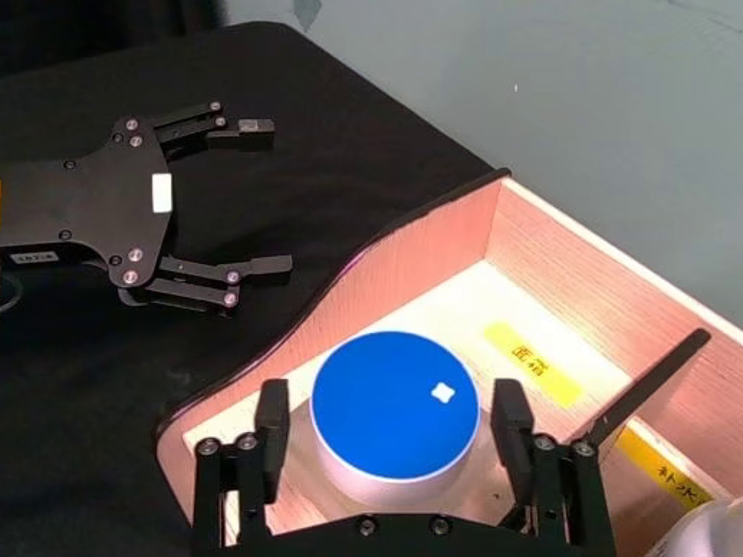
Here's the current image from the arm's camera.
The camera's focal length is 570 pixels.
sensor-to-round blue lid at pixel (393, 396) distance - 5.6 inches
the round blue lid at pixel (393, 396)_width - 1.6 inches
